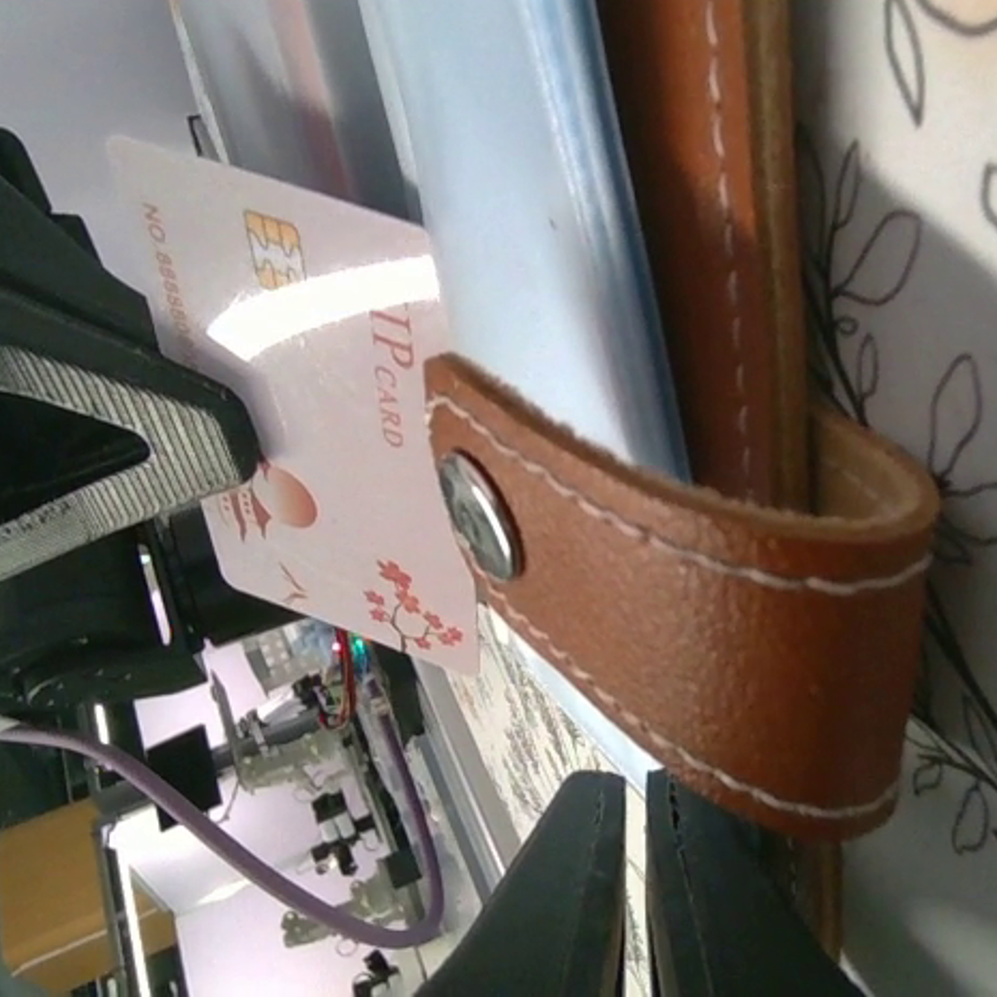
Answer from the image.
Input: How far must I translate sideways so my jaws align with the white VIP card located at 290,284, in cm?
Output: 4.9 cm to the left
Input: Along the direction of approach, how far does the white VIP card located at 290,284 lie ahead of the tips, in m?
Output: 0.049 m
